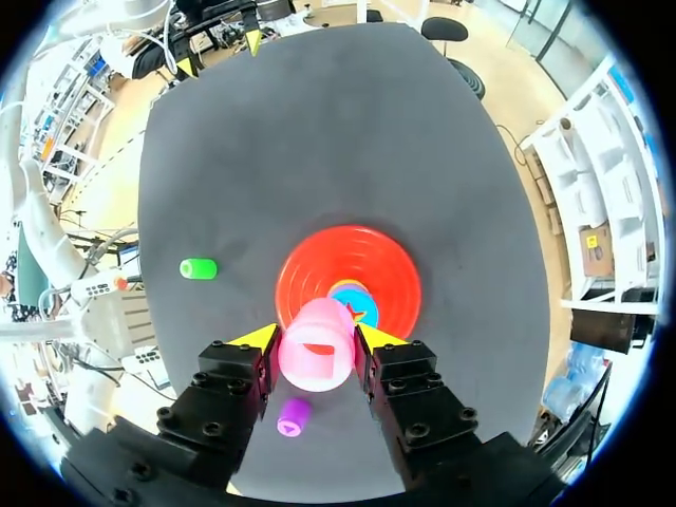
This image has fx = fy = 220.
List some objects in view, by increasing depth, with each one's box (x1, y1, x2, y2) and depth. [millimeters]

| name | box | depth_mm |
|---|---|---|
| purple plastic cylinder | [277, 398, 312, 437] | 220 |
| red plate | [276, 225, 421, 339] | 244 |
| green plastic cylinder | [180, 258, 218, 280] | 249 |

